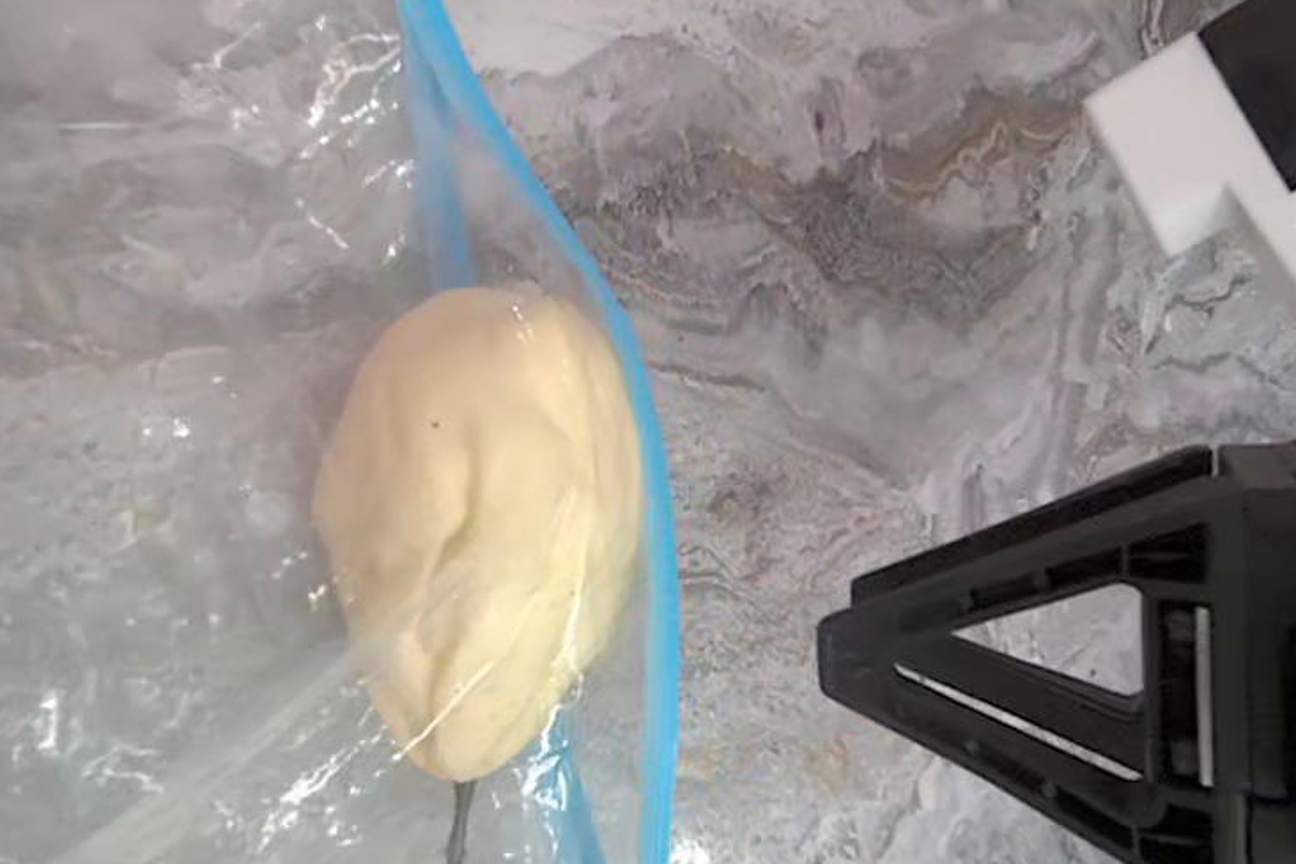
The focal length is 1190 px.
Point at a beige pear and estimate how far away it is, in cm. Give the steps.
Location: (486, 468)
Edges: (334, 571), (642, 483)
Apparent size = √((642 - 334)² + (571 - 483)²) = 320 px
Actual size ≈ 6.5 cm
Depth = focal length · actual size / apparent size = 1190 · 6.5 / 320 = 24.2 cm
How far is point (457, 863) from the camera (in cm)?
28.1
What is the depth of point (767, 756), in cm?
31.9
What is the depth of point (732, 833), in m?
0.313
